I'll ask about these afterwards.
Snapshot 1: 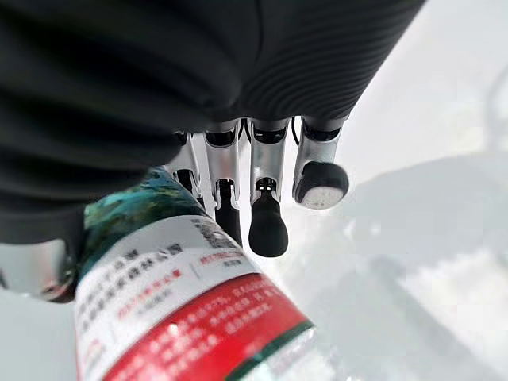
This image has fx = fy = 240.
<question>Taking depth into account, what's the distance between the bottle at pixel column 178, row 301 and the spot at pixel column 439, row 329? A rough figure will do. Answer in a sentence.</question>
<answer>I'd say 13 cm.</answer>
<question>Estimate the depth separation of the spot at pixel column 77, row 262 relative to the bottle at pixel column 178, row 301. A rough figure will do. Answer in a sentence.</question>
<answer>It's 2 cm deeper.</answer>
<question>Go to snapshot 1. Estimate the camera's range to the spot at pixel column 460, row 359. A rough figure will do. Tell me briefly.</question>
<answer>Around 10 cm.</answer>
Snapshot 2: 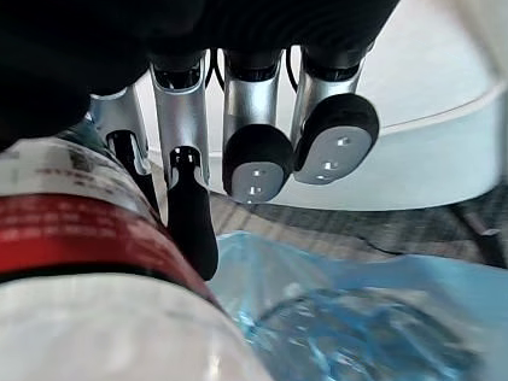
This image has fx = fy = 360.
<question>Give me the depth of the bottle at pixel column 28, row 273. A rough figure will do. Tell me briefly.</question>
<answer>About 6 cm from the camera.</answer>
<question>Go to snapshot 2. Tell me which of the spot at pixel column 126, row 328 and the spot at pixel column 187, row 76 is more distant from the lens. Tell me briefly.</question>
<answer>The spot at pixel column 187, row 76, I'd say.</answer>
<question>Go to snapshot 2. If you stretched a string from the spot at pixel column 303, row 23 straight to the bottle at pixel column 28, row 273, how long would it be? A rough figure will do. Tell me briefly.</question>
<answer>~7 cm</answer>
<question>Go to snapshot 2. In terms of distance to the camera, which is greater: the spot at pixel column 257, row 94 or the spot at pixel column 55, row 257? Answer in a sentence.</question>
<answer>The spot at pixel column 257, row 94, it's more distant.</answer>
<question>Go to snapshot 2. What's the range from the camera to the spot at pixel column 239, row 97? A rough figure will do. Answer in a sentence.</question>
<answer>I'd say 12 cm.</answer>
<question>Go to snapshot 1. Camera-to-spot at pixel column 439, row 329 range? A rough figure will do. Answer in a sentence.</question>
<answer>It's roughly 11 cm from the lens.</answer>
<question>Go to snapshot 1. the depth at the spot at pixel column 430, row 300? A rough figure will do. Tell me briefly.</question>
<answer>Looks like 12 cm.</answer>
